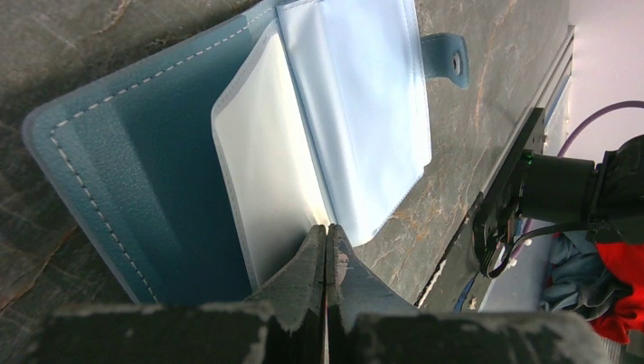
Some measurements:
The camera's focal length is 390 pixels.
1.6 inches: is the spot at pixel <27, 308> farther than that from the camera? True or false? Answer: true
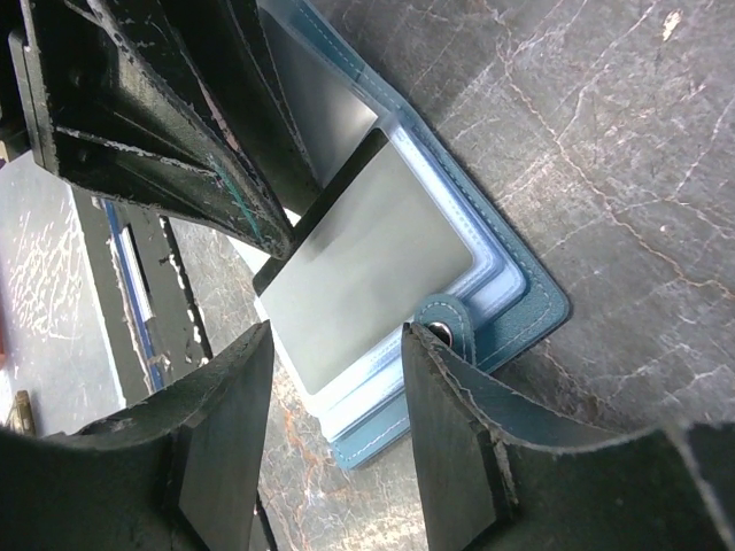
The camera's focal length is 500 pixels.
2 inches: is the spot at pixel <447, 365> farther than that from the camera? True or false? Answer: true
